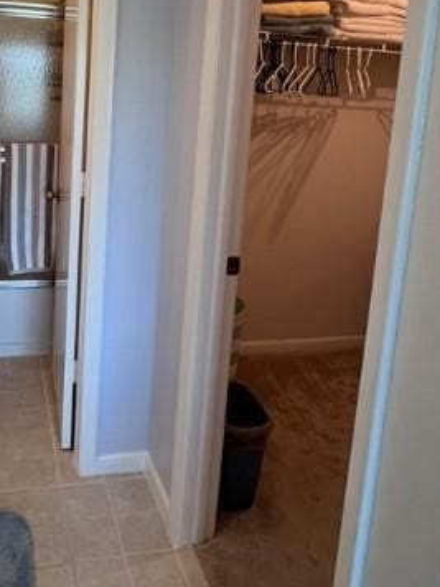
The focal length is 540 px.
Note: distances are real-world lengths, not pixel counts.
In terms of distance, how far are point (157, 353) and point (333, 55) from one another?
1.79 m

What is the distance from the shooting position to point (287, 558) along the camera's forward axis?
2.04 m

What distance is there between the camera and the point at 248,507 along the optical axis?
221 centimetres

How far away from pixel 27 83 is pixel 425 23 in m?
2.47

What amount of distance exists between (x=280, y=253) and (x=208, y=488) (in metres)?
1.50

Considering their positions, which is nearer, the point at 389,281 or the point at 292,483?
the point at 389,281

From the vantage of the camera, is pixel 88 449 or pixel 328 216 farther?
pixel 328 216

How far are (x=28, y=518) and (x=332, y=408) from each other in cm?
152

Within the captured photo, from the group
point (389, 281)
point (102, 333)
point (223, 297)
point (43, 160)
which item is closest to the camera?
point (389, 281)

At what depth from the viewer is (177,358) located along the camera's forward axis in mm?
1899

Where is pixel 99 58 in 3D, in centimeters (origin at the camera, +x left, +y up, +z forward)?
(39, 77, 165)

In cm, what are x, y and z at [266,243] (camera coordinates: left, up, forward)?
(-24, 30, 310)

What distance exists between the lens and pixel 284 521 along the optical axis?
2.19 meters

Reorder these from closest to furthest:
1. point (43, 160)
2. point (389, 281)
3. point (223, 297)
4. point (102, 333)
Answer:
point (389, 281)
point (223, 297)
point (102, 333)
point (43, 160)

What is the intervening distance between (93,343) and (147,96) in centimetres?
91

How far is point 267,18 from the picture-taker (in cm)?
220

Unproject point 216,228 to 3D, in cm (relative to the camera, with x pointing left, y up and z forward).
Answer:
(1, 20, 161)

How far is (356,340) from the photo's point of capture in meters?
3.54

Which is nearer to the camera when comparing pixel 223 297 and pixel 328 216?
pixel 223 297

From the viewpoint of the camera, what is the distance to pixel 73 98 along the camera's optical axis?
1.91 m

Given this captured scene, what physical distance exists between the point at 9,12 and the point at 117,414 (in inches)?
81.5

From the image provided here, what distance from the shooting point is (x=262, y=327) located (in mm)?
3295

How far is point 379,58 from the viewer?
2914 mm
